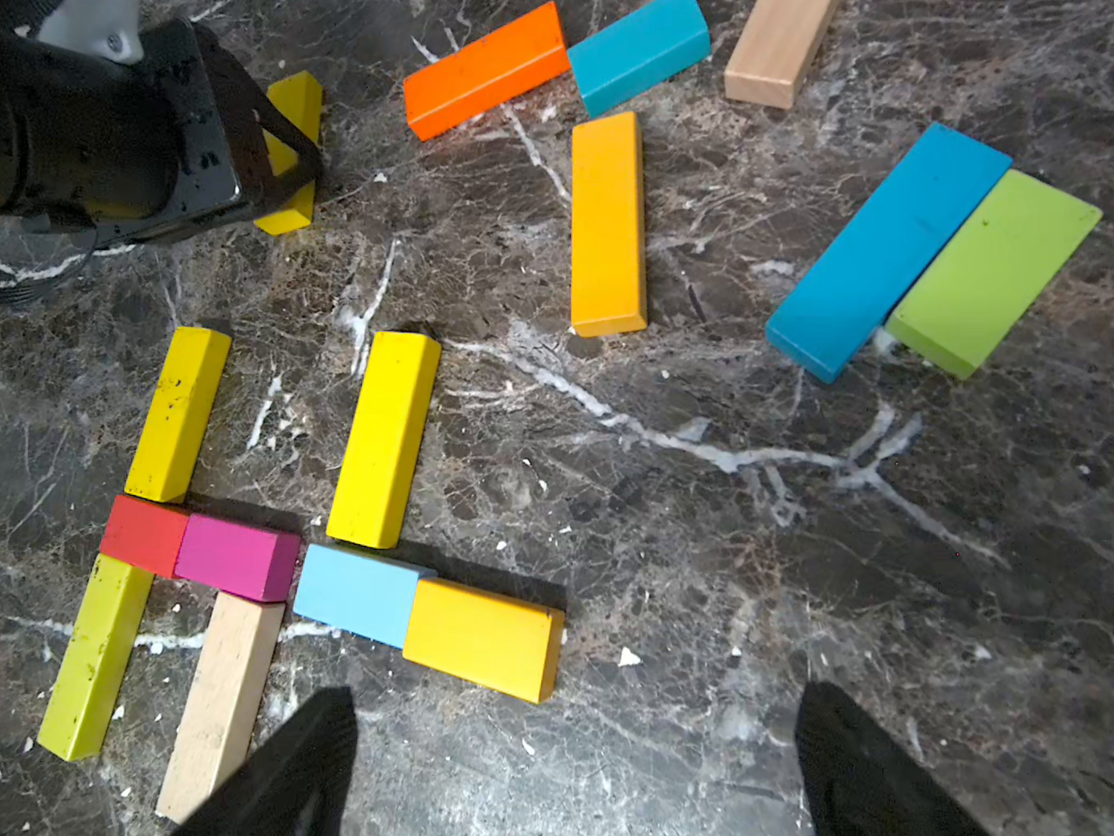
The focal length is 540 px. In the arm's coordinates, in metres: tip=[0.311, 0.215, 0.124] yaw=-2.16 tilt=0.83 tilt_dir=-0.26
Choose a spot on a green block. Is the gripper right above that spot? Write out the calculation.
Green block: pixel (989, 270)
Spot straight below the gripper: (673, 649)
Gap right in the picture ≈ 0.112 m
Gap up in the picture ≈ 0.112 m
Picture right, in the arm's axes = (cos(yaw), sin(yaw)) = (cos(-2.16), sin(-2.16)) = (-0.556, -0.831)
Picture up, in the arm's axes = (-sin(yaw), cos(yaw)) = (0.831, -0.556)
Move = gap right × picture right + gap up × picture up = 0.112 × (-0.556, -0.831) + 0.112 × (0.831, -0.556) = (0.031, -0.155) m
Target = tip + move = (0.311, 0.215) + (0.031, -0.155) = (0.342, 0.060) m
Distance to move = √(0.031² + (-0.155)²) = 0.158 m
Lined up (within 0.02 m)? 0.158 ≥ 0.02, so no
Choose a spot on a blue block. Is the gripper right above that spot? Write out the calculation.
Blue block: pixel (885, 248)
Spot straight below the gripper: (673, 649)
Gap right in the picture ≈ 0.084 m
Gap up in the picture ≈ 0.126 m
Picture right, in the arm's axes = (cos(yaw), sin(yaw)) = (cos(-2.16), sin(-2.16)) = (-0.556, -0.831)
Picture up, in the arm's axes = (-sin(yaw), cos(yaw)) = (0.831, -0.556)
Move = gap right × picture right + gap up × picture up = 0.084 × (-0.556, -0.831) + 0.126 × (0.831, -0.556) = (0.058, -0.140) m
Target = tip + move = (0.311, 0.215) + (0.058, -0.140) = (0.369, 0.075) m
Distance to move = √(0.058² + (-0.140)²) = 0.152 m
Lined up (within 0.02 m)? 0.152 ≥ 0.02, so no
